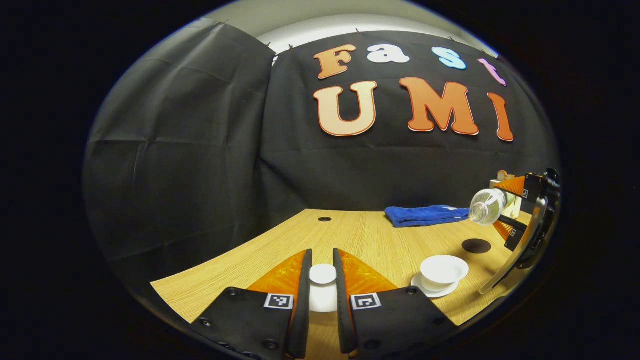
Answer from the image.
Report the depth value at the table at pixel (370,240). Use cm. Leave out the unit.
45.0
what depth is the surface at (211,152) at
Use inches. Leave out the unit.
21.4
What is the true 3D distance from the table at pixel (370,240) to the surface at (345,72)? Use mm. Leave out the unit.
928
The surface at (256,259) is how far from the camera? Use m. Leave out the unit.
0.324
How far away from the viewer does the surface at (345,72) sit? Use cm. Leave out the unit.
68.6
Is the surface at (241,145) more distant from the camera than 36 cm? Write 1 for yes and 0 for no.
1
